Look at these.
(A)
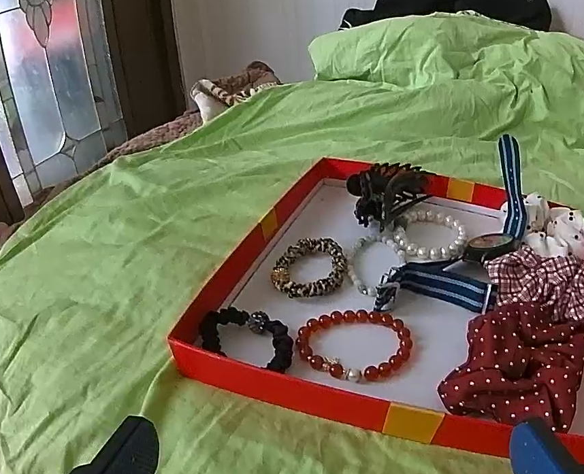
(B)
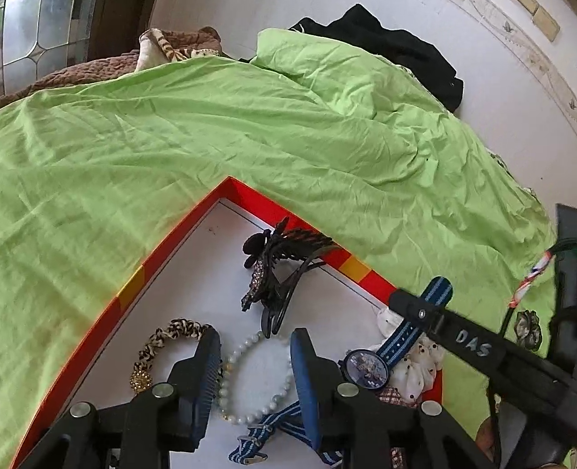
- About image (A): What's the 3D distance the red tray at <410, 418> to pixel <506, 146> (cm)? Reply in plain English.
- About 22.7 cm apart.
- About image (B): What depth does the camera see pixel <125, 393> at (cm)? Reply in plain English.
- The camera is 11.3 cm from pixel <125, 393>.
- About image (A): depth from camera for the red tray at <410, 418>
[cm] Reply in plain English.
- About 17.0 cm.
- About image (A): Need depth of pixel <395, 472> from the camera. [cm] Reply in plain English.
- Roughly 16.4 cm.
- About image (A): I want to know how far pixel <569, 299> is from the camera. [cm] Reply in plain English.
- Somewhere near 21.9 cm.
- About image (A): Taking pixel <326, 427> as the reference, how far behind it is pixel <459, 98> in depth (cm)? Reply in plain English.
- 36.7 cm, approximately.
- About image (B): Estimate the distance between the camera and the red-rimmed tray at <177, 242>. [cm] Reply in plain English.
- That's 18.2 cm.
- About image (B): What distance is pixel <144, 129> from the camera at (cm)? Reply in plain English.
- Approximately 26.5 cm.
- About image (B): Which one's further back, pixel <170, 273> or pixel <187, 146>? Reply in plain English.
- Pixel <187, 146> is farther.
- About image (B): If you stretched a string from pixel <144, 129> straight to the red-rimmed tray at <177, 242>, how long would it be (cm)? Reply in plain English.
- Approximately 17.0 cm.
